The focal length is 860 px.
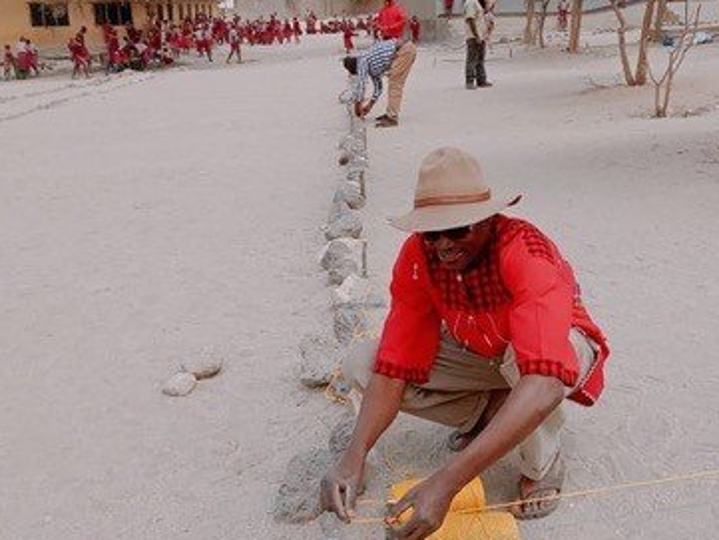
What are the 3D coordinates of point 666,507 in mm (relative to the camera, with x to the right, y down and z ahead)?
(977, 756, 2700)

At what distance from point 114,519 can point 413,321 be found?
124 centimetres

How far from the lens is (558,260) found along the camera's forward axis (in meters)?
2.52

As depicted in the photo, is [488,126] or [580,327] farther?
[488,126]

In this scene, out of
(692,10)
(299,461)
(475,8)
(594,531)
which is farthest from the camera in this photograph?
(692,10)

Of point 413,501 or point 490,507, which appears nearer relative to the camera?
point 413,501

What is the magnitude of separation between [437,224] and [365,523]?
1.00m

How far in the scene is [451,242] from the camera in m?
2.43

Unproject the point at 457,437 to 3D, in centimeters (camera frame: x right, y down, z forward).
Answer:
(36, 61, 315)

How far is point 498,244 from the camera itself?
97.9 inches

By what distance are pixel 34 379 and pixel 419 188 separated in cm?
251

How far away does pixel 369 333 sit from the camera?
13.8 ft

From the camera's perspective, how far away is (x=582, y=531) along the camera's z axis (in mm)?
2637

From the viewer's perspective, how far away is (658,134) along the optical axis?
9239 millimetres

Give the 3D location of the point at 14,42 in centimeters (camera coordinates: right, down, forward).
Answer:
(-1272, -849, 3315)

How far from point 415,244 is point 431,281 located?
0.13 meters

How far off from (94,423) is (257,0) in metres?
69.4

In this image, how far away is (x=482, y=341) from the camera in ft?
8.73

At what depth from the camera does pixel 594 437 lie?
10.3 ft

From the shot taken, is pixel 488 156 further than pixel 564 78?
No

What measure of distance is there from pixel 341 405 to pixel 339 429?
1.51 ft

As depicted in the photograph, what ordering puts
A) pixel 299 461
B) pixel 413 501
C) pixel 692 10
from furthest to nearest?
pixel 692 10 > pixel 299 461 > pixel 413 501

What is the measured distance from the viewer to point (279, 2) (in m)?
68.6
